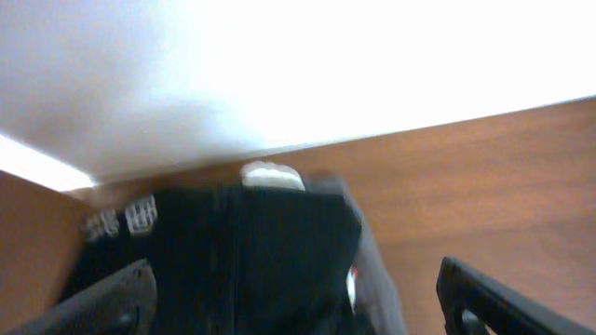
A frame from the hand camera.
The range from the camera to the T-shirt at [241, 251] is 25.2 cm.
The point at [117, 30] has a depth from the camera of 24.5 cm.
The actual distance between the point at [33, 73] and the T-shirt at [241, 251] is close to 25.2 cm.
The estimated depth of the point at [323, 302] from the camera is 24.2 cm.
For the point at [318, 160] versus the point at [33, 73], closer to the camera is the point at [33, 73].
